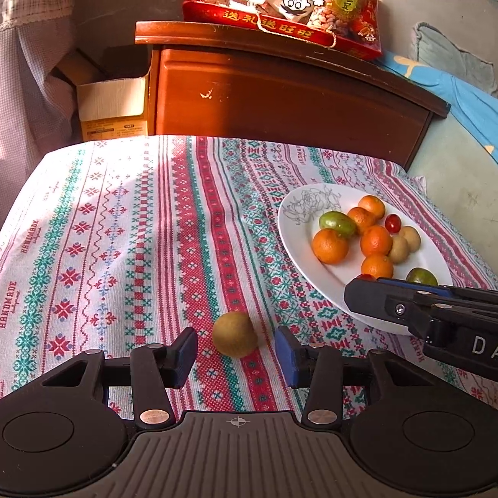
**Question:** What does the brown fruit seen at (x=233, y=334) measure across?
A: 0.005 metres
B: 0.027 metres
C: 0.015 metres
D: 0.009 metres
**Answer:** B

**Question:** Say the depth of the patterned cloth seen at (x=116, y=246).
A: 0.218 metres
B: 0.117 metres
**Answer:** A

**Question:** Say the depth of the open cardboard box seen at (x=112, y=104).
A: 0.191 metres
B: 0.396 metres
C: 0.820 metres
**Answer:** B

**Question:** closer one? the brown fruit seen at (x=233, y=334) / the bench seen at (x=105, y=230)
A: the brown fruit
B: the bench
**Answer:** A

